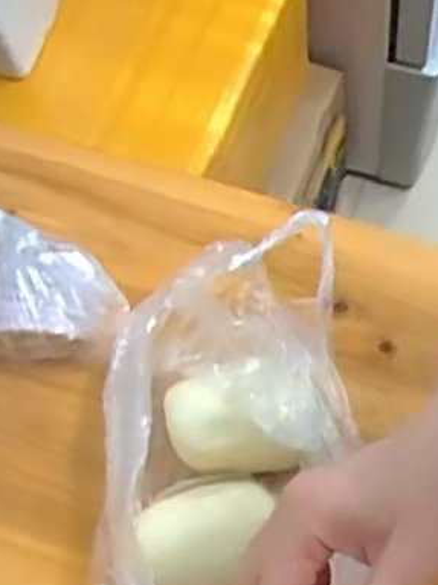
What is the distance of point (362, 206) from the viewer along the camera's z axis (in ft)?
4.872

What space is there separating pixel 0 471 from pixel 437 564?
374 millimetres

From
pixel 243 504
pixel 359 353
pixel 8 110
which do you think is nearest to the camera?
pixel 243 504

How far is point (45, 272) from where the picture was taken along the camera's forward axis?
2.065 ft

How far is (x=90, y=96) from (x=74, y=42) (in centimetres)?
5.3

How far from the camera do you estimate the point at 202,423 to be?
1.896 ft

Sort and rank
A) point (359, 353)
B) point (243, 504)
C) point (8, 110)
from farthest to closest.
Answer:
point (8, 110)
point (359, 353)
point (243, 504)

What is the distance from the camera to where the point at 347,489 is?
1.135ft

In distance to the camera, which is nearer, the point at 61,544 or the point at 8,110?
the point at 61,544

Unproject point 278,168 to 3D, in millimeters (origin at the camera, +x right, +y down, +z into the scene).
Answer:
(78, -160, 1207)

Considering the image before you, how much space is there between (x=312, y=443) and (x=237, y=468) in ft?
0.235

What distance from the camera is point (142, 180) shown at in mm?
701

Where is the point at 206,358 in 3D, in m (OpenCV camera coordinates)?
(-0.008, 0.044, 0.613)

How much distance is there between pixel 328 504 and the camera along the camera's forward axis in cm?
34.5

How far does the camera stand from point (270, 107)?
1.133m

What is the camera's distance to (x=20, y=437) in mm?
643

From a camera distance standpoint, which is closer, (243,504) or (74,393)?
(243,504)

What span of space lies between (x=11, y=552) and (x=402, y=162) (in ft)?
3.377

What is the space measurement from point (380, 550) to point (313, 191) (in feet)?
3.095

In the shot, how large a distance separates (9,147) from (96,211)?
9.3cm

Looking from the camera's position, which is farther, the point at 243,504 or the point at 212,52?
the point at 212,52

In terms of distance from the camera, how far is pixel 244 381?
0.582 metres

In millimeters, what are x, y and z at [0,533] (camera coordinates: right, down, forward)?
(-145, 162, 624)
